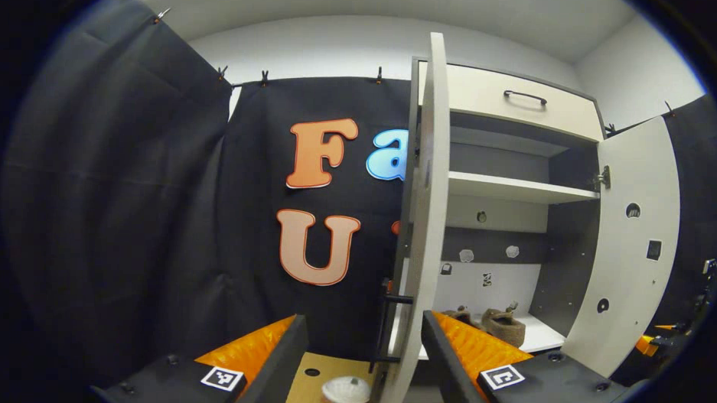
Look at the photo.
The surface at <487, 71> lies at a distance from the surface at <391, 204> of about 57.3 cm.
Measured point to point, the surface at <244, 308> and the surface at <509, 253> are 103.1 cm apart.
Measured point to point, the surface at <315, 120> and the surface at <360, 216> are 47.6 cm apart.
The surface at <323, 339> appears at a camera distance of 84.0 cm.
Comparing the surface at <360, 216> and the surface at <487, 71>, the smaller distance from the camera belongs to the surface at <487, 71>.
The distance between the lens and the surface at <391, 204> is 84.5 cm.
